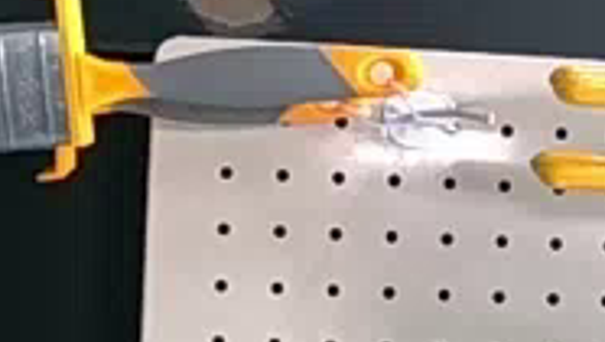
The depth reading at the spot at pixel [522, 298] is 37 centimetres.
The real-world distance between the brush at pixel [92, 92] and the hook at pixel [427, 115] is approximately 18 centimetres.
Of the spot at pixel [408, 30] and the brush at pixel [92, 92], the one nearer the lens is the brush at pixel [92, 92].
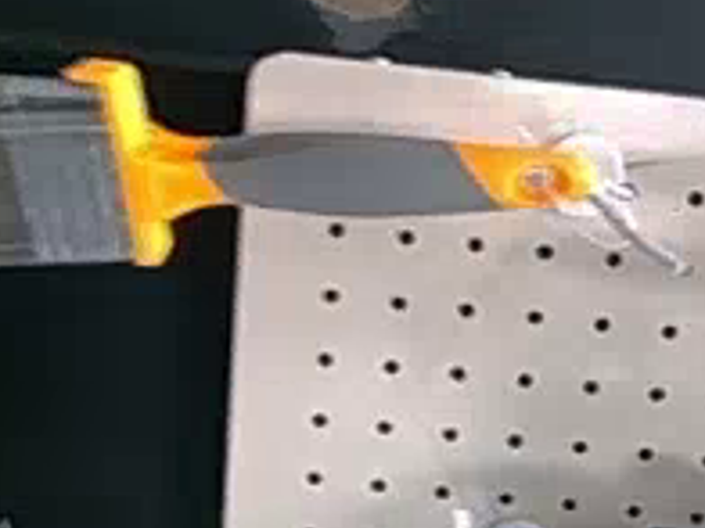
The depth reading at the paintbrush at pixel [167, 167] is 22 centimetres.
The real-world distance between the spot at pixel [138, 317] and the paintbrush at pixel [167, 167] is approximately 18 centimetres.
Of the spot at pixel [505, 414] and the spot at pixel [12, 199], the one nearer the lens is the spot at pixel [12, 199].
